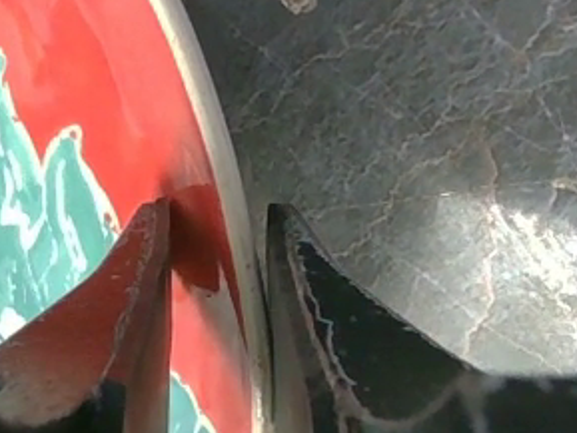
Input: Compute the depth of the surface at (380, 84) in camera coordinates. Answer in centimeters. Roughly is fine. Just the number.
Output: 15
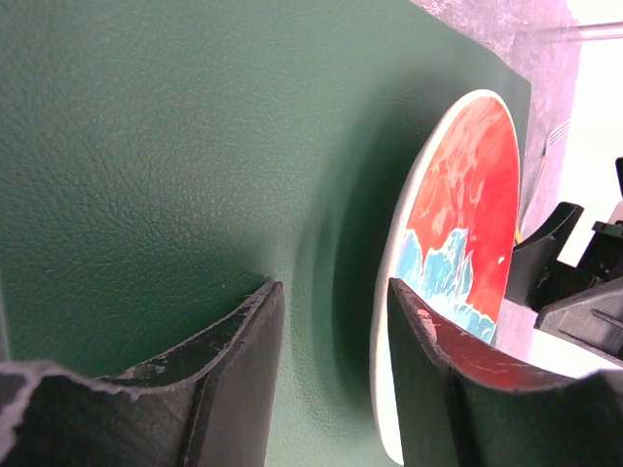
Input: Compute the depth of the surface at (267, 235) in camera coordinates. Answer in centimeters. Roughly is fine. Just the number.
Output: 15
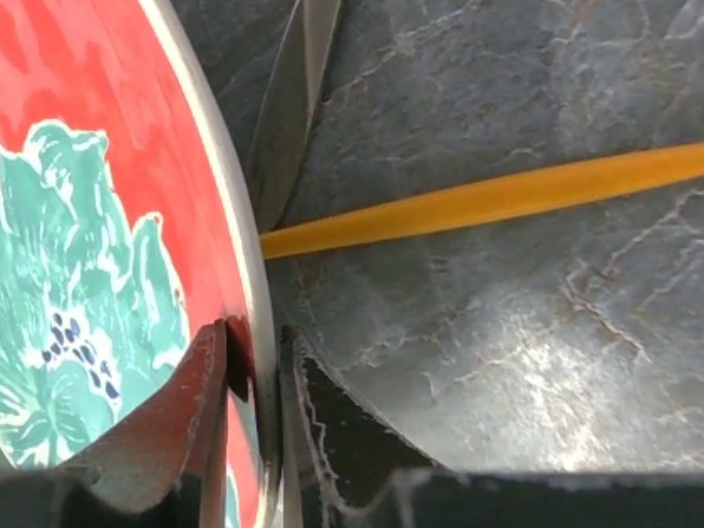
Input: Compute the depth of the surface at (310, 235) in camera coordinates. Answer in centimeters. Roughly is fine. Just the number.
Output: 18
